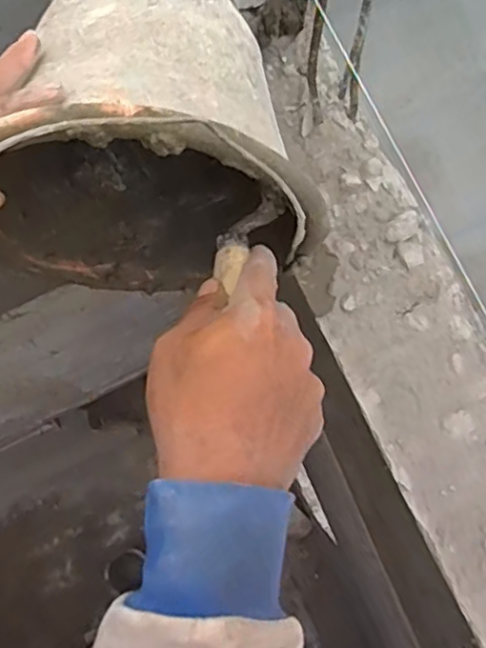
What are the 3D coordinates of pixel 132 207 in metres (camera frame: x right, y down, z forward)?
(-0.091, -0.098, 0.544)

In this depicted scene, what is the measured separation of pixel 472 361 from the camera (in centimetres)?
66.0

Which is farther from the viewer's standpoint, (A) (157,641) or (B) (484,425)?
(B) (484,425)

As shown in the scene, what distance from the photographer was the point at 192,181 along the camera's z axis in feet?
1.779

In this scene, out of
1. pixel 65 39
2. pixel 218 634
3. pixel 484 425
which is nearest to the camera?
pixel 218 634

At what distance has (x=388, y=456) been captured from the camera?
0.641 m

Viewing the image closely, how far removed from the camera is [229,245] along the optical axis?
1.335ft

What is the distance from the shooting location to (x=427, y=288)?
68.0 centimetres

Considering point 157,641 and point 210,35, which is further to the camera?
point 210,35

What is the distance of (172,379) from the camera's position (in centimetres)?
32.5

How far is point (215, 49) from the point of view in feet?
1.285

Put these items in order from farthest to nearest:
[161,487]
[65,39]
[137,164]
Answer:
[137,164] → [65,39] → [161,487]

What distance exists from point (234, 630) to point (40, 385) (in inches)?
55.39

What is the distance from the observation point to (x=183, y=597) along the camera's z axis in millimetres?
284

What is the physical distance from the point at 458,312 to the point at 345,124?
0.235 meters

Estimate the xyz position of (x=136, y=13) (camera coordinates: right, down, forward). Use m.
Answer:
(-0.064, -0.187, 0.383)

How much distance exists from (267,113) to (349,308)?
299 millimetres

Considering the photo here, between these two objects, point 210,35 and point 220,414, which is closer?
point 220,414

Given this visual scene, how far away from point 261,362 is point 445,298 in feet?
1.320

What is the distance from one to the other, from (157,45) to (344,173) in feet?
1.170

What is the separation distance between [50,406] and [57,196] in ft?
4.675

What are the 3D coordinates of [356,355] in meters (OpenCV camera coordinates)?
(0.113, 0.030, 0.662)

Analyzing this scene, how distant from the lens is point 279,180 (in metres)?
0.354
